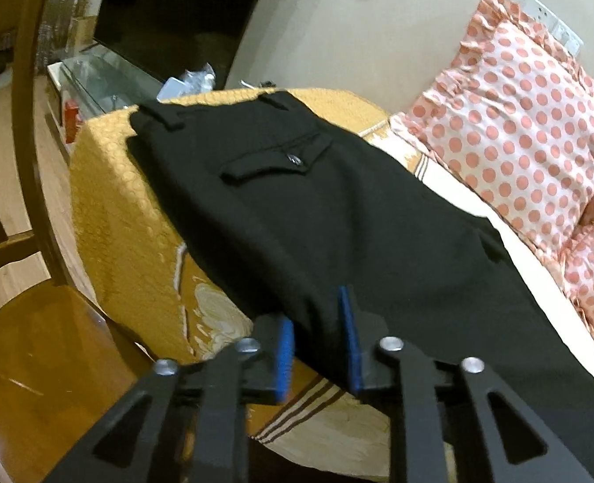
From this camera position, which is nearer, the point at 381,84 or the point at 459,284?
the point at 459,284

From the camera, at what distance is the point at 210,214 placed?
4.60 inches

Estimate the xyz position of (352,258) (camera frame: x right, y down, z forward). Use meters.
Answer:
(0.033, 0.010, 0.158)

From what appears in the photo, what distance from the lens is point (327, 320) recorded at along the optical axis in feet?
0.332

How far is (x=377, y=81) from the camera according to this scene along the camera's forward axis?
1.844 feet

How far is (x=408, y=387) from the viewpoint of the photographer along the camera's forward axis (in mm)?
57

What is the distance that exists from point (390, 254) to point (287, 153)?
3.96 inches

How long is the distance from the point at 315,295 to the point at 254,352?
1.44 inches

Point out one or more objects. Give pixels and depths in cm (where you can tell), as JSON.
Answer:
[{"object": "glass-topped cabinet", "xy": [98, 76]}, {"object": "yellow patterned cover", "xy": [120, 222], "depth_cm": 16.9}, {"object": "wooden chair", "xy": [5, 204]}]

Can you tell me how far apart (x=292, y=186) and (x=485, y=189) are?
0.447 meters

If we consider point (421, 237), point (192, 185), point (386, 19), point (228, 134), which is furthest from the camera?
point (386, 19)

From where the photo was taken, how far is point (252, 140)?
0.179 m

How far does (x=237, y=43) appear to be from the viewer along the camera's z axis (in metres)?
0.525

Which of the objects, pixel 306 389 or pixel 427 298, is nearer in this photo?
pixel 306 389

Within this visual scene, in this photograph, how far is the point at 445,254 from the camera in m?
0.196

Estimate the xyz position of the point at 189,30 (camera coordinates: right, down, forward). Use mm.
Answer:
(-319, -587, 547)

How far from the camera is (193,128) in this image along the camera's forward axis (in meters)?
0.156

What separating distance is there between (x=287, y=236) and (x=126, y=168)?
0.393 feet
